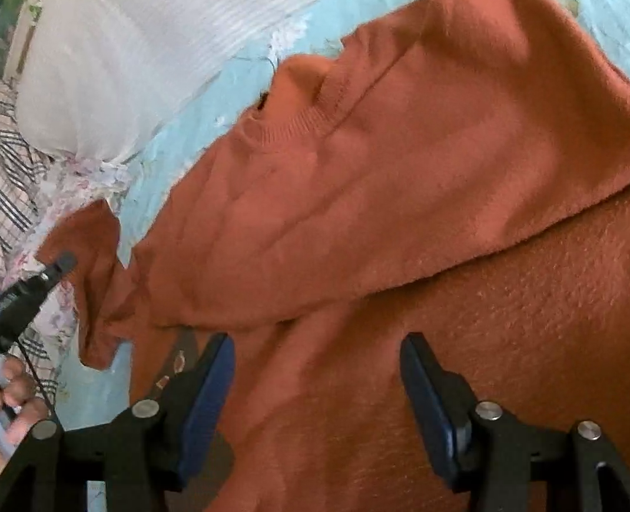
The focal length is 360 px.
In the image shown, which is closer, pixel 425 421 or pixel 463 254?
pixel 425 421

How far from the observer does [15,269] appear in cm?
55.6

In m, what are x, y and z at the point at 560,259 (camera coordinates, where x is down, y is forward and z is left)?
(0.001, 0.113, -0.091)

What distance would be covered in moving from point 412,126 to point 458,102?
0.034 metres

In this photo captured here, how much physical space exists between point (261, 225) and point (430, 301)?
166 millimetres

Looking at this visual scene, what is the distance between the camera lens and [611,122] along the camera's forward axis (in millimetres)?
107

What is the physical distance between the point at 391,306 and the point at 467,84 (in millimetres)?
138

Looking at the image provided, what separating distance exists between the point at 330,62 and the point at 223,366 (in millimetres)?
263

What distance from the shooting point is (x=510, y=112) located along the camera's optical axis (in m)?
0.160

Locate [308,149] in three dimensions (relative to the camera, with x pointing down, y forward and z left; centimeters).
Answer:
(-8.5, 28.3, 0.5)

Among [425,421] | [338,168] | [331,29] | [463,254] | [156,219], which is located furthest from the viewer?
[156,219]

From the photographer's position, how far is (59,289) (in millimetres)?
591

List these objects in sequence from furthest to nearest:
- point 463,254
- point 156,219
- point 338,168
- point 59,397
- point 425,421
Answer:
point 59,397, point 156,219, point 338,168, point 463,254, point 425,421

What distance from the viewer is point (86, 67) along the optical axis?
1.499ft

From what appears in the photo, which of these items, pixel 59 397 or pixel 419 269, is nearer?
pixel 419 269

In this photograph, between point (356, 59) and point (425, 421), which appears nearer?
point (425, 421)

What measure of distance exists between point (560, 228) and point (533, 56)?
10.6 centimetres

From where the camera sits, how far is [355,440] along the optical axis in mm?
153

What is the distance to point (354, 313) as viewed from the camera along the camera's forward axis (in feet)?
0.629

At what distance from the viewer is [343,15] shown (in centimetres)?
33.8

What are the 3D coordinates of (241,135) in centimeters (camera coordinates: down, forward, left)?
(-11.3, 32.6, 6.9)

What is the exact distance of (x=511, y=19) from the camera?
16.1 centimetres

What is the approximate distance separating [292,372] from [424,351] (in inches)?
4.80
